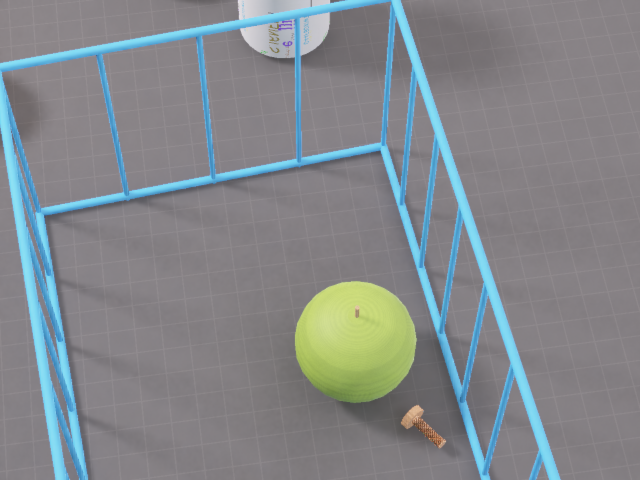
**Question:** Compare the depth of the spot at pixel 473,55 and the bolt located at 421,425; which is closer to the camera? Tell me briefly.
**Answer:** The bolt located at 421,425 is nearer.

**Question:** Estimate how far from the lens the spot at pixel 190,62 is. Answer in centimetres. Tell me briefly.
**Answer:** Roughly 100.7 cm from the viewpoint.

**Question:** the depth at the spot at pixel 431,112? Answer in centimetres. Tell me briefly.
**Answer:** Looks like 79.9 cm.

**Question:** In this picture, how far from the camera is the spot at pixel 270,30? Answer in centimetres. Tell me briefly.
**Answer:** Roughly 97.9 cm from the viewpoint.

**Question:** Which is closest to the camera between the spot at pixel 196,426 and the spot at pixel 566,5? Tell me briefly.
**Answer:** The spot at pixel 196,426 is closest.

